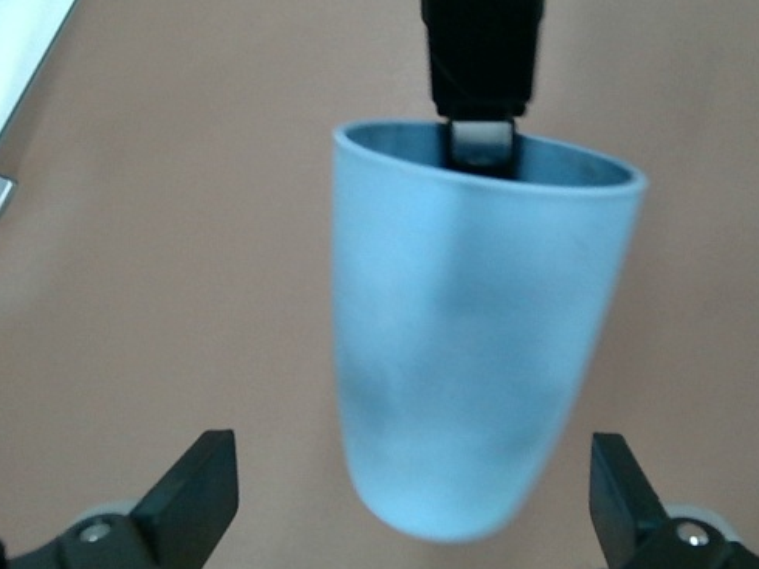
Does the cup at 474,281 appear on the right-hand side relative to the gripper? yep
I need the approach-axis distance from the fingertips to the cup at 474,281. Report lengths in mm. about 43 millimetres
